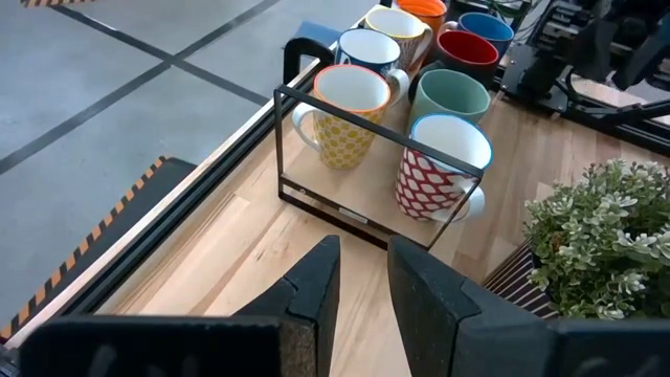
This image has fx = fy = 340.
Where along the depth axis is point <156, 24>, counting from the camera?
approx. 226 cm
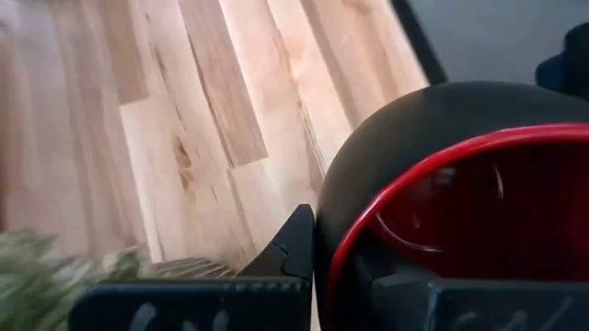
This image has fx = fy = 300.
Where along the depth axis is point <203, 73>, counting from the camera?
approx. 32 cm
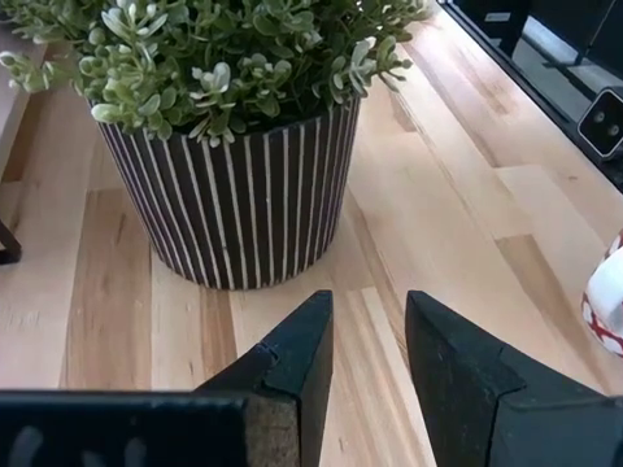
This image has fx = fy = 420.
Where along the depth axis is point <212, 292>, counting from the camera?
approx. 25 cm
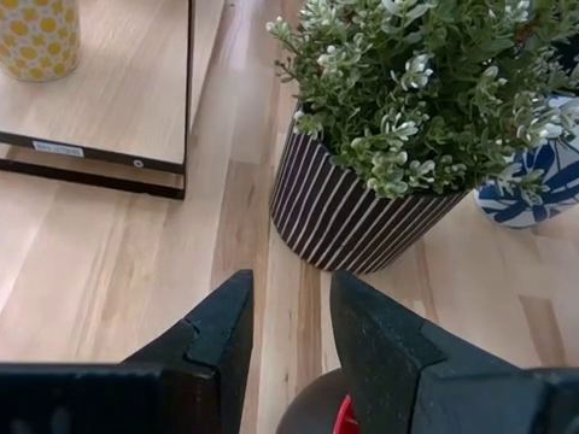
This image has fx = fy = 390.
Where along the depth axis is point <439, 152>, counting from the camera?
approx. 21 cm
